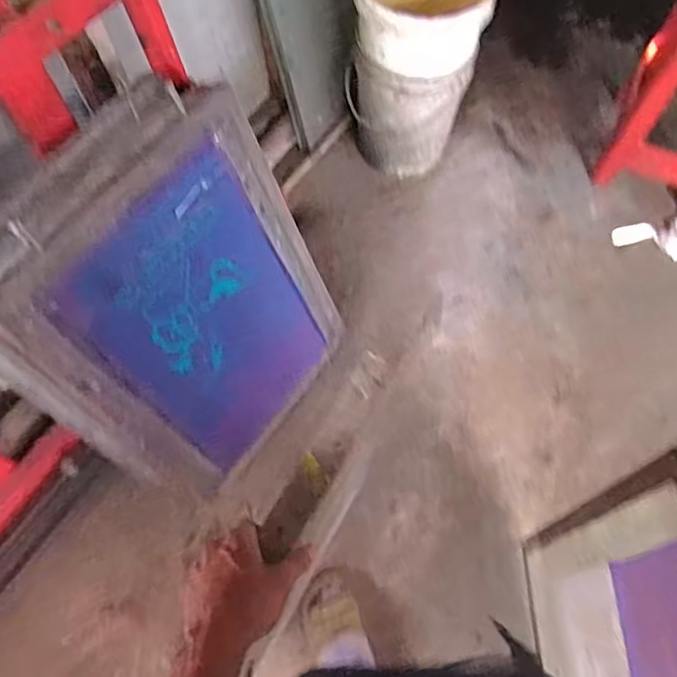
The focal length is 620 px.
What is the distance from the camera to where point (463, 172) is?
68.64 inches

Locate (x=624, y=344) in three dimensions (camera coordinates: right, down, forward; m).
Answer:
(0.730, 0.013, 1.560)

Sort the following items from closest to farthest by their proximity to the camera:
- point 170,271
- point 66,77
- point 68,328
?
point 68,328
point 170,271
point 66,77

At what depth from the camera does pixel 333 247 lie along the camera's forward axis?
1.600 meters

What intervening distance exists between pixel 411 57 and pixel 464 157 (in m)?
0.476

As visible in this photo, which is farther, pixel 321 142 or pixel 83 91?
pixel 321 142

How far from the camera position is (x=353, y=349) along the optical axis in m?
1.529

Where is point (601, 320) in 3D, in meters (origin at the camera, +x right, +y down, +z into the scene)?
(0.678, -0.049, 1.579)

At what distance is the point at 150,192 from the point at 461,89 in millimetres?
877

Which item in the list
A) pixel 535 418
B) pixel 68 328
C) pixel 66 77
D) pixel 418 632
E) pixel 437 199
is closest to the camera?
pixel 68 328

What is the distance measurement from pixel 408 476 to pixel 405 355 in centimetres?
29.5

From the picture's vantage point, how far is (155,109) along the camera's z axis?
98.2 cm

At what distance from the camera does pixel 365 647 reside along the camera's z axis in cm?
126.0

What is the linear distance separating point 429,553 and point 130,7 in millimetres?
1176

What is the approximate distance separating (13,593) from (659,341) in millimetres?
1576

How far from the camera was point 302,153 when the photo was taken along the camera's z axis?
70.06 inches

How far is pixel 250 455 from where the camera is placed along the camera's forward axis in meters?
1.380

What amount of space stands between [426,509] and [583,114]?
1274 millimetres

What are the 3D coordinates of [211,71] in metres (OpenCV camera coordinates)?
(-0.310, -0.651, 1.478)

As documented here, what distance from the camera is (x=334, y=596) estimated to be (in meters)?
1.277

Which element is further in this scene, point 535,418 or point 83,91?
point 535,418

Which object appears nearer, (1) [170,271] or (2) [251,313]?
(1) [170,271]

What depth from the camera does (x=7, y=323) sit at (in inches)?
33.12
